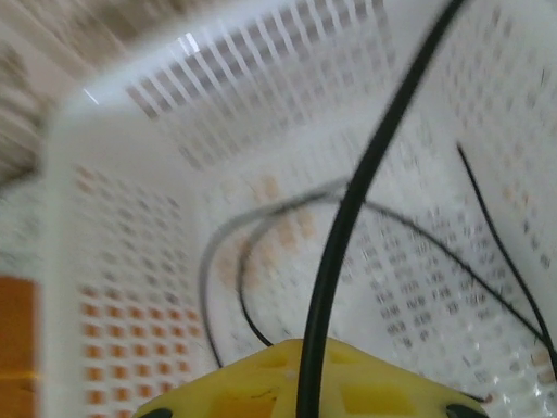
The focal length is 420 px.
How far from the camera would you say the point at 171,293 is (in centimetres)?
26.7

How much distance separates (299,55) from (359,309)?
161 mm

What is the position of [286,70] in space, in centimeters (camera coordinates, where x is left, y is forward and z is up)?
(-0.5, 27.0, 8.9)

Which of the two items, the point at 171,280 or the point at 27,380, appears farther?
the point at 27,380

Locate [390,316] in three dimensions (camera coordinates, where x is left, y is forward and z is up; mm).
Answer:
(-65, 244, -63)

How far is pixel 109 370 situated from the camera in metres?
0.210

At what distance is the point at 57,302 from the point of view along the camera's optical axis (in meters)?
0.205

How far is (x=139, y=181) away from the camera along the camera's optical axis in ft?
0.938

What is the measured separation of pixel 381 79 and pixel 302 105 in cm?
5.7

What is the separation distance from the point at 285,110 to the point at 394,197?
9.7cm

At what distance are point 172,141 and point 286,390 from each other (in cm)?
25.1

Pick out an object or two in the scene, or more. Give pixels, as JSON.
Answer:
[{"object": "black cable", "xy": [363, 182]}]

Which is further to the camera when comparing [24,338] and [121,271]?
[24,338]

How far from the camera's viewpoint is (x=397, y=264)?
9.95 inches

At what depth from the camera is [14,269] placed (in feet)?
1.217

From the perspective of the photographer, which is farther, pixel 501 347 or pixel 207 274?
pixel 207 274

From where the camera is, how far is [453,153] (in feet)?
0.861

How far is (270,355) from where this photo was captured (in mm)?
83
